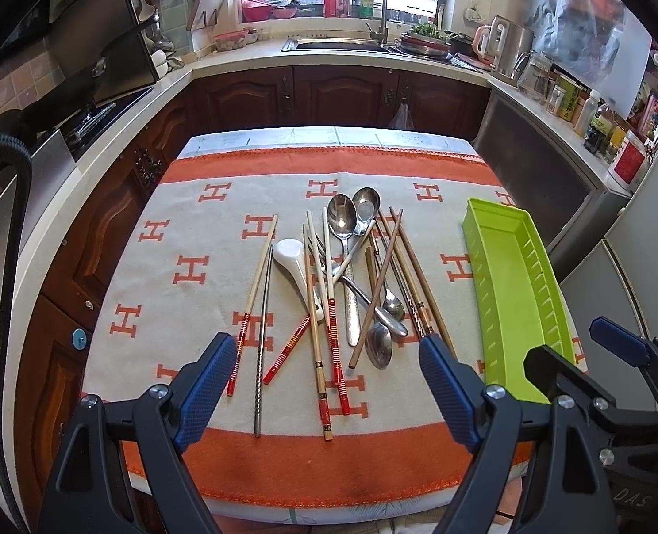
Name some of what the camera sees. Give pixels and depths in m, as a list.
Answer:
- white ceramic spoon (294, 265): 0.303 m
- metal chopstick (261, 336): 0.271 m

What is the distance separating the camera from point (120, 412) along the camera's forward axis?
6.0 centimetres

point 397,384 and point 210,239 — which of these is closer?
point 397,384

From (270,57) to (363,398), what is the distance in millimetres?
942

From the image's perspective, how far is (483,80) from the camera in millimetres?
728

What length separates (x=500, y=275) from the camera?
1.066ft

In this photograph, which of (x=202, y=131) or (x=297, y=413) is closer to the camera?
(x=297, y=413)

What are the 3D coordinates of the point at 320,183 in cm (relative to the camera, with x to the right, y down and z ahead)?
(-1.4, -13.3, 42.0)

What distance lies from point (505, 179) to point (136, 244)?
1056 millimetres

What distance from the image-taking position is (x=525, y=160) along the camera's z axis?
664 mm

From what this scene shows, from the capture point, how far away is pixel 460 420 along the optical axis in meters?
0.071

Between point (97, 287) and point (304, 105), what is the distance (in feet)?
2.769

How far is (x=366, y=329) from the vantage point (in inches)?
10.42

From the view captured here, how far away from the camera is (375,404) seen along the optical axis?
9.31 inches

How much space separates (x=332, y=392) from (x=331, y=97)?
3.019 feet

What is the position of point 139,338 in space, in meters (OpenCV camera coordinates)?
(-0.226, 0.087, 0.258)

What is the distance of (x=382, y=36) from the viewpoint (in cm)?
91.9

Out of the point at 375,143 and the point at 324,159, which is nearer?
the point at 324,159
